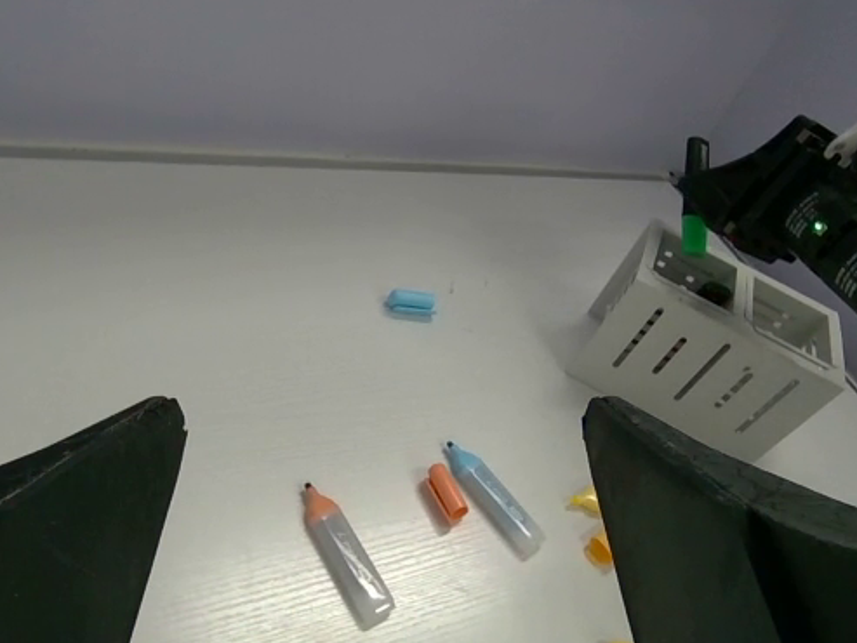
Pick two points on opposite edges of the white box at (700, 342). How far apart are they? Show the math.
Actual span ≈ 22.2 cm
Edge pixels: (601, 293), (827, 406)
Span in the image = √((827 - 601)² + (406 - 293)²) = 253 px
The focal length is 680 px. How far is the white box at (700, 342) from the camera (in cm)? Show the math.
Distance = focal length · actual span / span in the image = 680 · 22.2 / 253 = 59.7 cm
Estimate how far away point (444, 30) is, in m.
0.710
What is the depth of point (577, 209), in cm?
84.7
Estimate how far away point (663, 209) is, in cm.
91.8
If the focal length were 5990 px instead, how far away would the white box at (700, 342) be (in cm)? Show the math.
Distance = focal length · actual span / span in the image = 5990 · 22.2 / 253 = 525.6 cm
